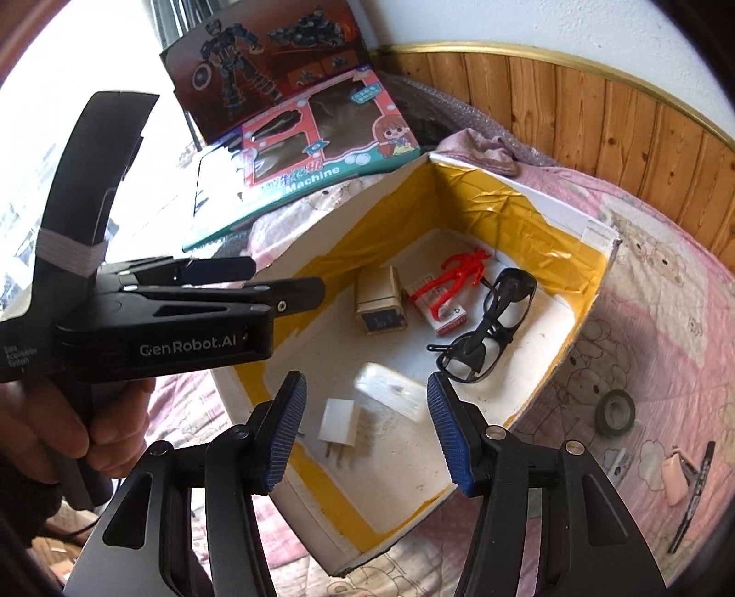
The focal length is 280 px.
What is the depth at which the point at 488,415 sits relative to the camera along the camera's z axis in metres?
0.225

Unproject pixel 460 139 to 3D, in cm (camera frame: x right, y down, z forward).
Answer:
(17.2, -29.2, 42.0)

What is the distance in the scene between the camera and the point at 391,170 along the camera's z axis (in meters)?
0.427

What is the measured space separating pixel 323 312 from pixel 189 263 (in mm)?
178

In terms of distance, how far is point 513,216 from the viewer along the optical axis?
9.78 inches

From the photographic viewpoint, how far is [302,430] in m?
0.262

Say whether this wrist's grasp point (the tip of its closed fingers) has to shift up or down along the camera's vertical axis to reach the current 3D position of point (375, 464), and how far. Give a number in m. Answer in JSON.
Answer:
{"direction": "down", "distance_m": 0.108}

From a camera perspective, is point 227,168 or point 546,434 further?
point 227,168

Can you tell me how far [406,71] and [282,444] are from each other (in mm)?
710

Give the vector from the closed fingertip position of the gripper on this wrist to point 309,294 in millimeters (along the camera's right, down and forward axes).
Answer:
(-30, -42, 20)

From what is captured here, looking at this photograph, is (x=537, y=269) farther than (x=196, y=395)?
No

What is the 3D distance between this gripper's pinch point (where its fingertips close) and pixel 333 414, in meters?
0.135

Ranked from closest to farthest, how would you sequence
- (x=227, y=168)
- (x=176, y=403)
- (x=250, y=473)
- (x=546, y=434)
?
1. (x=250, y=473)
2. (x=546, y=434)
3. (x=176, y=403)
4. (x=227, y=168)

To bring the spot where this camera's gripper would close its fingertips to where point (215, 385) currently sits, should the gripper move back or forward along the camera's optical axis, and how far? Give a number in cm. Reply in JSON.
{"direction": "forward", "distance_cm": 4.4}

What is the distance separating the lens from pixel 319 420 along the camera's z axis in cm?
26.5

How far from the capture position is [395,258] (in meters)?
0.345

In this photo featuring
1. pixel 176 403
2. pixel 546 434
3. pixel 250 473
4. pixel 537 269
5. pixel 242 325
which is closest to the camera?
pixel 250 473

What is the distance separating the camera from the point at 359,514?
19.9cm

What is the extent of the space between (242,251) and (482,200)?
0.393 meters

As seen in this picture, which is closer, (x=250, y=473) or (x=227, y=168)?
(x=250, y=473)

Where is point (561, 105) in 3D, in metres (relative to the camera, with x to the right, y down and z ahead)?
(0.333, -0.336, 0.298)

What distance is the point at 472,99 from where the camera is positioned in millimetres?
429

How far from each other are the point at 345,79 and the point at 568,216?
20.88 inches

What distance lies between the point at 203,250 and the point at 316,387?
354 mm

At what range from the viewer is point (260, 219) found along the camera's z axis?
1.463 feet

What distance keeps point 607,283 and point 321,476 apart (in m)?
0.383

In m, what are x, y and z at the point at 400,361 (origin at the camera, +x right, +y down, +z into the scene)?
(0.037, 0.058, 0.279)
